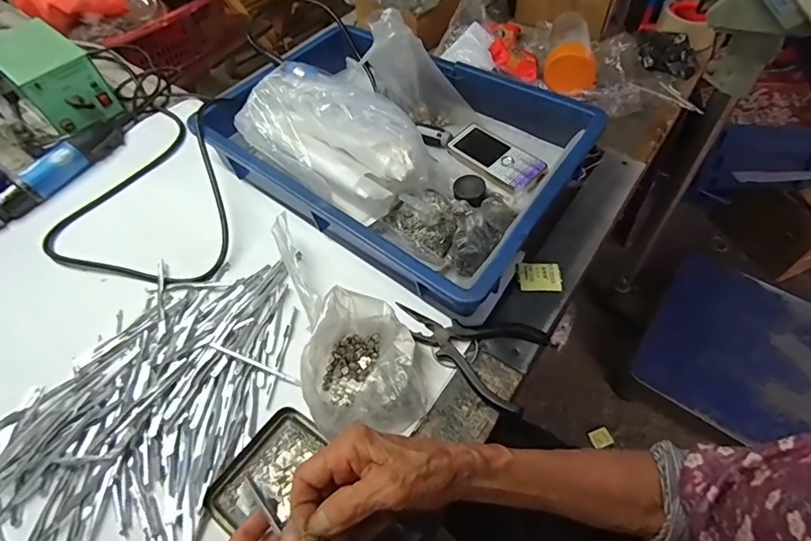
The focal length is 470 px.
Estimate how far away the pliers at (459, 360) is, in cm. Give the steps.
Edges: (396, 304), (520, 413)
Real size across the line of sight ≈ 15.8 cm
Size in pixels = sqrt((520 - 396)^2 + (413 - 304)^2) = 165 px
Depth = focal length * real size / size in pixels = 470 * 15.8 / 165 = 45.0 cm
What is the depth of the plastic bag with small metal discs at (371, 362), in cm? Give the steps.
Edges: (335, 286), (334, 435)
Real size across the line of sight ≈ 13.4 cm
Size in pixels = sqrt((335 - 334)^2 + (435 - 286)^2) = 149 px
Depth = focal length * real size / size in pixels = 470 * 13.4 / 149 = 42.3 cm
